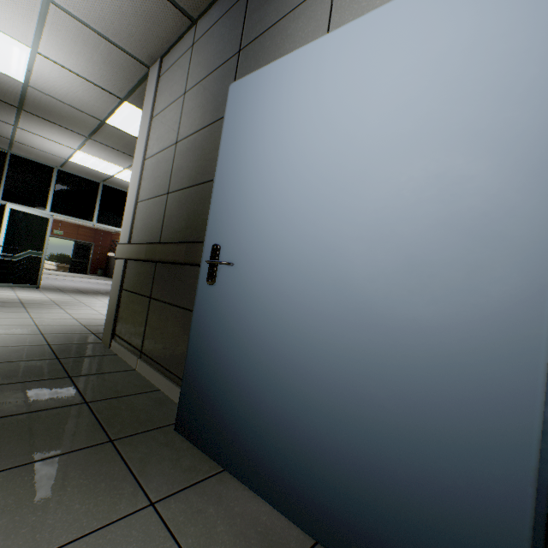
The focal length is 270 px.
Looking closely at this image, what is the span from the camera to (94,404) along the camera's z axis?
5.69ft

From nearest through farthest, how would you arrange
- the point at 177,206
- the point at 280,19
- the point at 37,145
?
the point at 280,19 < the point at 177,206 < the point at 37,145

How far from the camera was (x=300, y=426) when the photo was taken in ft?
3.47

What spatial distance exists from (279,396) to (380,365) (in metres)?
0.45

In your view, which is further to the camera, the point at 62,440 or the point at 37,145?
the point at 37,145

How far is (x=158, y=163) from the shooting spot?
2.79 m

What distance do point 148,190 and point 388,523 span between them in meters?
3.11

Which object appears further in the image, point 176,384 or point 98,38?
point 98,38

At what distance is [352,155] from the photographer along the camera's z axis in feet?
3.53

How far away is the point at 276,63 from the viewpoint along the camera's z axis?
1410 millimetres

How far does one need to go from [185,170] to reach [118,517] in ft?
7.40

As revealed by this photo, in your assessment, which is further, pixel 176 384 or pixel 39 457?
pixel 176 384

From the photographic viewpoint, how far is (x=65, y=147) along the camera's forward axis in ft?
19.7

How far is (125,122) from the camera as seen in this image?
4617 mm

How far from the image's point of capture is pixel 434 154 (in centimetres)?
89

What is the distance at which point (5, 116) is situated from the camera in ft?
16.3

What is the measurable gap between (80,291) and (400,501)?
9.35m

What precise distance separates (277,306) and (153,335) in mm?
1598

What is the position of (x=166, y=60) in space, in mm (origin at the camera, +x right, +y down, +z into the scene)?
(-1199, -2383, 3057)

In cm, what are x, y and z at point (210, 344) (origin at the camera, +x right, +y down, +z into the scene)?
(-33, 37, 144)

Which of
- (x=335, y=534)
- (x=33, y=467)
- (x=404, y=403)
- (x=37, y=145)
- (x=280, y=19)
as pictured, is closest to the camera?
(x=404, y=403)

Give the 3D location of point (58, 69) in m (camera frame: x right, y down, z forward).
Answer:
(-2.79, -2.65, 3.55)

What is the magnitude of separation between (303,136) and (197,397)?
54.9 inches
